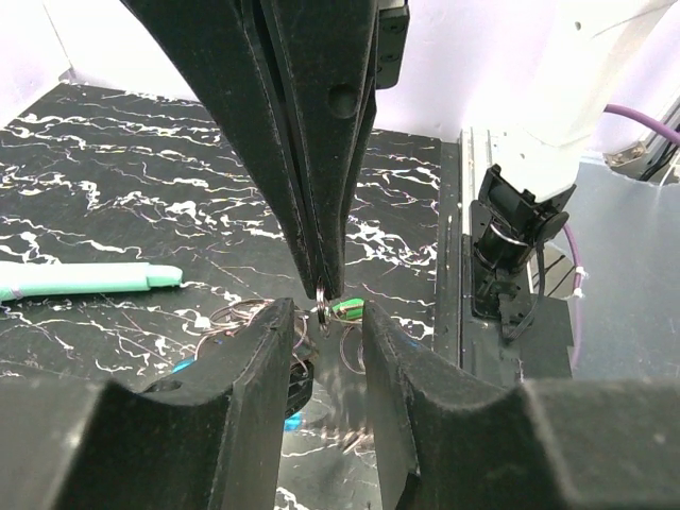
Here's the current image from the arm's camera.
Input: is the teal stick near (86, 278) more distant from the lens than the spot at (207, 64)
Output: yes
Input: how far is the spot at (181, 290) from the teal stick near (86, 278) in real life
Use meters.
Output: 0.10 m
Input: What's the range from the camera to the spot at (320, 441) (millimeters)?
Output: 390 mm
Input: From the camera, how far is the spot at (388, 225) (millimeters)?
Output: 572 mm
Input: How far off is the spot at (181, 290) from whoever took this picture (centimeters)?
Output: 49 cm
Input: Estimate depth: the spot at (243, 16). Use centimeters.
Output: 8 cm
